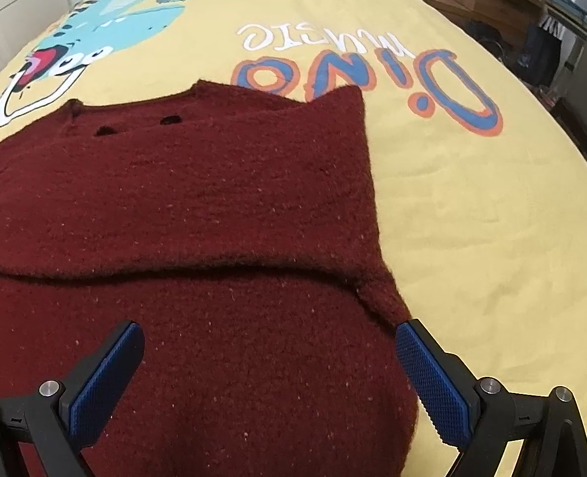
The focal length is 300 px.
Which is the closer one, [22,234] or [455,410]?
[455,410]

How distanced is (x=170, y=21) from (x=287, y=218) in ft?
1.830

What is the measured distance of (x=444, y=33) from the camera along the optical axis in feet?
1.606

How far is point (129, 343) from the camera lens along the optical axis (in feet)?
0.308

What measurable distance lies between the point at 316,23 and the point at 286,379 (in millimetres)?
539

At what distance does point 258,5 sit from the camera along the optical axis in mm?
498

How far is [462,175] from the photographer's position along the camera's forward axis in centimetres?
25.0

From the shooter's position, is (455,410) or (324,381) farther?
(324,381)

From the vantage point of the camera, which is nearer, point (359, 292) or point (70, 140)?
point (359, 292)

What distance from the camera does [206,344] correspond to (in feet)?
0.562

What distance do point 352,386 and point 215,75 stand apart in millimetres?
353

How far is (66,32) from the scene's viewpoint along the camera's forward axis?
20.59 inches

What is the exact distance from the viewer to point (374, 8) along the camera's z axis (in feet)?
1.742

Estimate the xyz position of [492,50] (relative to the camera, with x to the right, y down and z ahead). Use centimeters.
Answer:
(107.5, -96.9, 109.9)

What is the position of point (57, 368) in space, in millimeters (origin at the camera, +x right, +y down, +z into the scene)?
(-167, 96, 153)

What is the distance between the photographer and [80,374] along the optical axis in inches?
2.63

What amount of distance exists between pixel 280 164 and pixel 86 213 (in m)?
0.169
